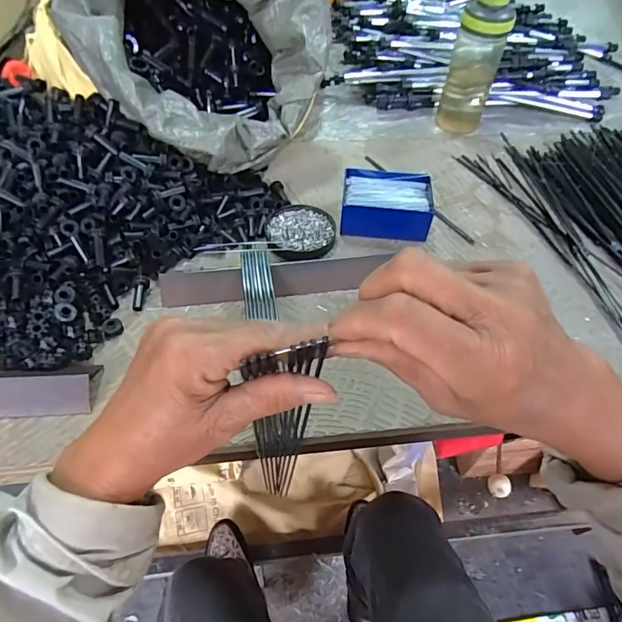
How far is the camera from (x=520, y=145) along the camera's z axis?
2.414ft

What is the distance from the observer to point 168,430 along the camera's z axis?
0.669 ft

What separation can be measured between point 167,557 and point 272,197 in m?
0.790

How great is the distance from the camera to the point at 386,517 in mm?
579

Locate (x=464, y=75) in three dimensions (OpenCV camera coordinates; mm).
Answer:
(235, -361, 715)

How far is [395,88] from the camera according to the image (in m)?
0.769

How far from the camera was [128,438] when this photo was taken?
20.6 centimetres

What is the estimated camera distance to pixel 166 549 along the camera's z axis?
3.205 ft

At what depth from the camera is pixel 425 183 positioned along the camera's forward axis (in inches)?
23.28

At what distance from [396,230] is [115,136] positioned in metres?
0.346

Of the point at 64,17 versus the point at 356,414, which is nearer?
the point at 356,414

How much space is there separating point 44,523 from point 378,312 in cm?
16.8

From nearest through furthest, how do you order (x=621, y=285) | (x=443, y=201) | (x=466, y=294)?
(x=466, y=294), (x=621, y=285), (x=443, y=201)

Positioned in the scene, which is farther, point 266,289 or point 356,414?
point 266,289

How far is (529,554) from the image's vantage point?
1081mm

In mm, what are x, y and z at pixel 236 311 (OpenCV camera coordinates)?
(-79, 0, 497)

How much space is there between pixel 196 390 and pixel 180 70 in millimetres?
579

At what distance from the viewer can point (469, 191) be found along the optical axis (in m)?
0.656

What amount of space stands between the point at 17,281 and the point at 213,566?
1.277 feet

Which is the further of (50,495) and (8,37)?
(8,37)

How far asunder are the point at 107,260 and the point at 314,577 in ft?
2.908

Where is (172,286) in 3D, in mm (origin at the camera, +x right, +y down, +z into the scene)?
(-148, -25, 497)

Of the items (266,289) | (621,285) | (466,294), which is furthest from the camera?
(621,285)
